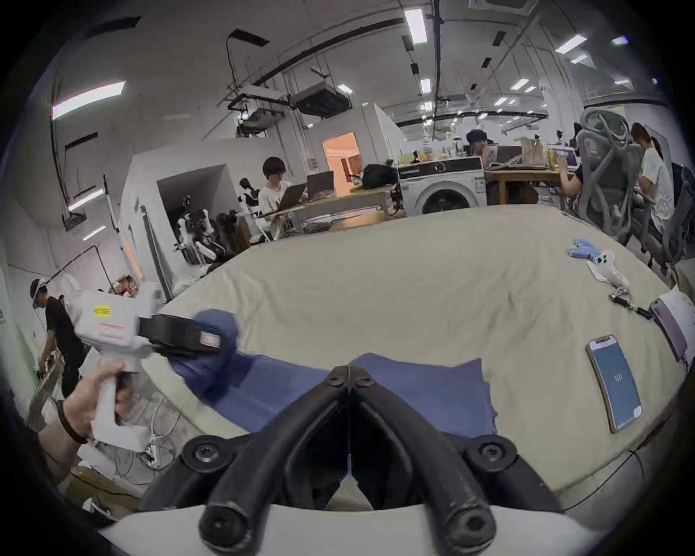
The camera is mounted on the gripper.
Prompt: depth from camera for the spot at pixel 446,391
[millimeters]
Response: 202 mm.

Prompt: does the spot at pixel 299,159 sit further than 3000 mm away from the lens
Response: Yep.

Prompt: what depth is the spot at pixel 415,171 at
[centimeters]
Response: 120.1 cm.

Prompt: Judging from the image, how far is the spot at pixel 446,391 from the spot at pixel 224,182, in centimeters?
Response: 583.4 cm.

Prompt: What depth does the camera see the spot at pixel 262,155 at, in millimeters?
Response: 4991 mm.

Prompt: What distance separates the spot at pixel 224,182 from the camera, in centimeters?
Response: 430.7 cm.

